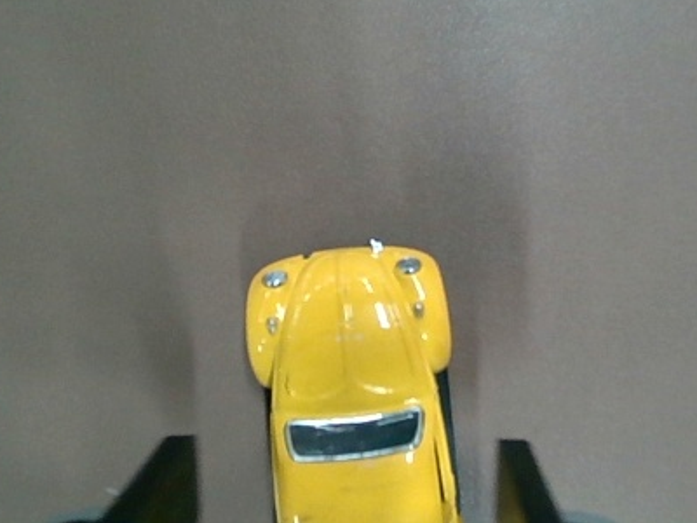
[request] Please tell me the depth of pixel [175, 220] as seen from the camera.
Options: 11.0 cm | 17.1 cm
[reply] 17.1 cm
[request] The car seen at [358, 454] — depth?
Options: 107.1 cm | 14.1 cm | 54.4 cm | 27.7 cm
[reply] 14.1 cm
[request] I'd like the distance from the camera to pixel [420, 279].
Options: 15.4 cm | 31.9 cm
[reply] 15.4 cm
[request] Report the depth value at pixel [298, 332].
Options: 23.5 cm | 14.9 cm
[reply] 14.9 cm
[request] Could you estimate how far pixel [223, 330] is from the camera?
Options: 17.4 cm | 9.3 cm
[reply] 17.4 cm
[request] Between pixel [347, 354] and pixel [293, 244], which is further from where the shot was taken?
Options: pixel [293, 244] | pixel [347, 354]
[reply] pixel [293, 244]
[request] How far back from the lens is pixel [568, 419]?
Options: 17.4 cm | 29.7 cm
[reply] 17.4 cm
